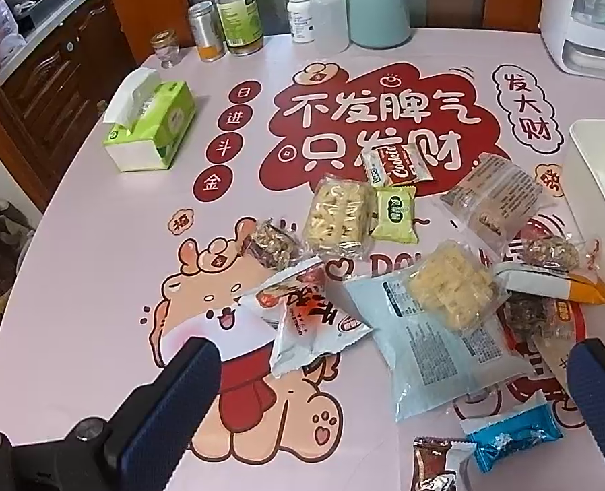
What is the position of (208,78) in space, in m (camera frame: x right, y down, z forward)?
(-0.183, -0.299, 0.706)

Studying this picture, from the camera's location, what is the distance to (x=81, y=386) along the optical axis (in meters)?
0.41

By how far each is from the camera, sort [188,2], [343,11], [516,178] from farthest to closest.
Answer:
[188,2], [343,11], [516,178]

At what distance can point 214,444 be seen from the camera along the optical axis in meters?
0.35

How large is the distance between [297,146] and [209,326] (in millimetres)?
268

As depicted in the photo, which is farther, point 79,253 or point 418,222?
point 79,253

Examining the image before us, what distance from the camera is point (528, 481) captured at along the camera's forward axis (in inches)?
10.77

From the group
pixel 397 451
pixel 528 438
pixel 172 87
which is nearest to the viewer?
pixel 528 438

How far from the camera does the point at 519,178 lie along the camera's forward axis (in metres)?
0.40

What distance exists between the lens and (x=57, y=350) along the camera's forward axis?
1.440 feet

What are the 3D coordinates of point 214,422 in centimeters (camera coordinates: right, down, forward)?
(-8.9, 16.6, 36.4)

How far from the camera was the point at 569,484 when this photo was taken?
0.852ft

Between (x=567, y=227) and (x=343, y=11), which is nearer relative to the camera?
(x=567, y=227)

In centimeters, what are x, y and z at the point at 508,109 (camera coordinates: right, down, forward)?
(29.7, -20.1, 53.0)

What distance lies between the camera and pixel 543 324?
0.32 m

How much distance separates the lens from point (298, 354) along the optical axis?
33.9 centimetres

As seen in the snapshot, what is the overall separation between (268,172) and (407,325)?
0.28 meters

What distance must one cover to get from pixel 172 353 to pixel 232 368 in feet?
0.23

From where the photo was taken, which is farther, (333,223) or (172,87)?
(172,87)

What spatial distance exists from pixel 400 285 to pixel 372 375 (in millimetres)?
89

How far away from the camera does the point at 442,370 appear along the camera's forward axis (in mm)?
317

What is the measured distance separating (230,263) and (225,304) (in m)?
0.05

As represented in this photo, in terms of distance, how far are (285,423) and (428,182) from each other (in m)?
0.32
